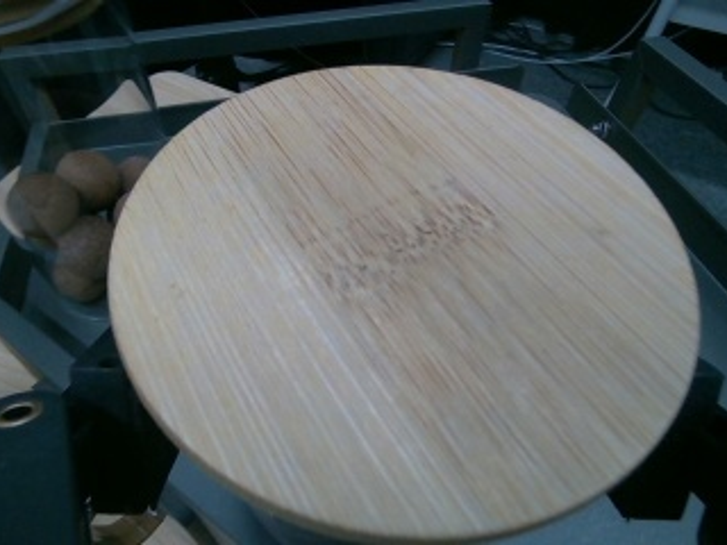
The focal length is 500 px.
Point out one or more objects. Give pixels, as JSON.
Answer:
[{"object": "round bamboo lid", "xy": [405, 300]}]

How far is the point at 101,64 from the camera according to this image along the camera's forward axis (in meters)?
0.136

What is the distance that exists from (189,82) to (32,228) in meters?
0.424

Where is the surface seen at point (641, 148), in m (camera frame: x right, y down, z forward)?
(0.133, -0.059, 0.247)

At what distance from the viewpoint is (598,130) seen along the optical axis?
0.266 meters

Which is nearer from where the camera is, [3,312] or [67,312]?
[3,312]

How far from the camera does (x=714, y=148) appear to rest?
1509mm

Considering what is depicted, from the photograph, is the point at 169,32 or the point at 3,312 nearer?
the point at 3,312

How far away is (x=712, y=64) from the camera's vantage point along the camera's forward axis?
5.643 ft

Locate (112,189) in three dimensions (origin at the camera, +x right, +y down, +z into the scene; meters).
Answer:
(-0.090, -0.030, 0.170)

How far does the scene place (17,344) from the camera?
0.161m

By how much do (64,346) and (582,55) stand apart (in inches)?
78.08

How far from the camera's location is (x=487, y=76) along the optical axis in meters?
0.290

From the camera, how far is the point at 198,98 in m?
0.507

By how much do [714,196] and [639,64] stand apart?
1.393 metres

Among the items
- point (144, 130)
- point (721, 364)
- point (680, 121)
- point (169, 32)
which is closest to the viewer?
point (144, 130)

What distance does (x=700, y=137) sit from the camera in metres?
1.538

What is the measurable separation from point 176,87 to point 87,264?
41.6 cm
